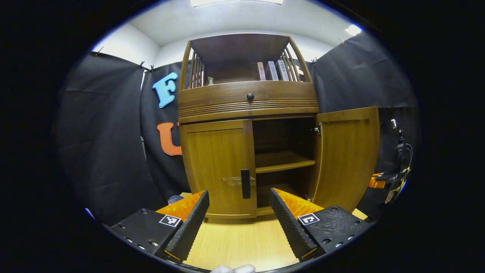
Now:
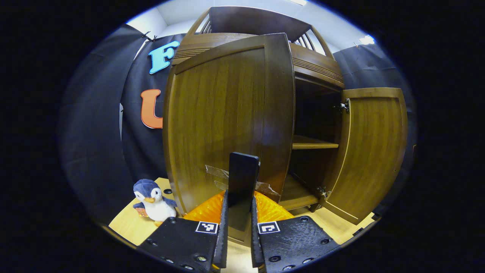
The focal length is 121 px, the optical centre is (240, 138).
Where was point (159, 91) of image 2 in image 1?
[171, 124]
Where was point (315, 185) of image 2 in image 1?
[304, 193]
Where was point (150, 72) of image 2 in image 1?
[160, 106]
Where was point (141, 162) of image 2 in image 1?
[166, 182]
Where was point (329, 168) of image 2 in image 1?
[311, 180]
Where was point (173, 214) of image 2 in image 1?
hidden
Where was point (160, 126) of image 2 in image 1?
[179, 153]
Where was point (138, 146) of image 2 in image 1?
[162, 169]
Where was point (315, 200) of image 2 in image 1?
hidden
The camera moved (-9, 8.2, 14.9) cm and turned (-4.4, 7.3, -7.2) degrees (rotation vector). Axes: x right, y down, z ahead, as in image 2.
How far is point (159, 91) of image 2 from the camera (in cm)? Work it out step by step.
In image 1: (171, 124)
Lens distortion: too large to triangulate
Depth by eye ≈ 58.2 cm
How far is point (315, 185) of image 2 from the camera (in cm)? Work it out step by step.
In image 1: (304, 193)
Lens distortion: too large to triangulate
Depth by eye ≈ 39.3 cm
